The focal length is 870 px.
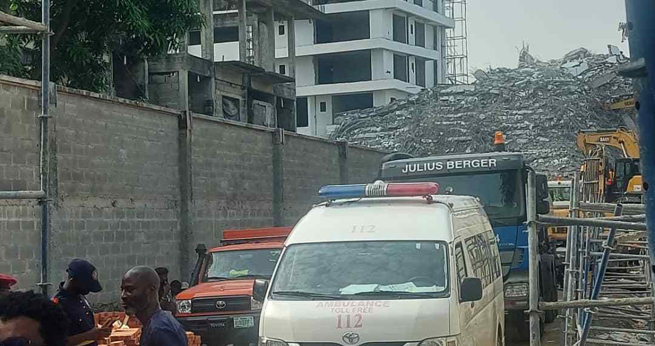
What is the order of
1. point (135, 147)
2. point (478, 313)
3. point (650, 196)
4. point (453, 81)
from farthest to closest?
point (453, 81) → point (135, 147) → point (478, 313) → point (650, 196)

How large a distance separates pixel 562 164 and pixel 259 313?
93.8ft

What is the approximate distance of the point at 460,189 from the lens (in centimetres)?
1359

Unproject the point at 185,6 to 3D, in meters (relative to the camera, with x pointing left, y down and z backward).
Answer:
(3.15, -3.71, -19.44)

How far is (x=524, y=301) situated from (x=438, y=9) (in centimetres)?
5691

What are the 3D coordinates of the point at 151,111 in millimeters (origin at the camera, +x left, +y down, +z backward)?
(3157, -1107, -15695)

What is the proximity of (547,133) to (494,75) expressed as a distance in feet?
27.7

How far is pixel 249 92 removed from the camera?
3544cm

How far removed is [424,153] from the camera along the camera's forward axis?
39.6 m

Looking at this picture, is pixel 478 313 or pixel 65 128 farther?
pixel 65 128

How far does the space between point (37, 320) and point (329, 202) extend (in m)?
5.94

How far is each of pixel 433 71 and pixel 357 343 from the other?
60.8m

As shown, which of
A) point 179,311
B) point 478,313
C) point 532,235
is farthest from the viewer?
point 179,311

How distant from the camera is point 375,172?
92.8ft

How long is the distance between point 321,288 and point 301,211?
1468 centimetres

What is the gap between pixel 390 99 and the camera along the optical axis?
59.7m

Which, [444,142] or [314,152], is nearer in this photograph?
[314,152]

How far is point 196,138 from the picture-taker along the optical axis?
17156mm

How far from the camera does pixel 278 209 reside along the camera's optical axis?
2105 centimetres

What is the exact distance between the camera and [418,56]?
2461 inches

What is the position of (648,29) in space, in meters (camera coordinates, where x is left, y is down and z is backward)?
(-0.89, -0.40, -2.42)

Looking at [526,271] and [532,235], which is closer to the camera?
[532,235]

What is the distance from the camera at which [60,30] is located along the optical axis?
58.2ft
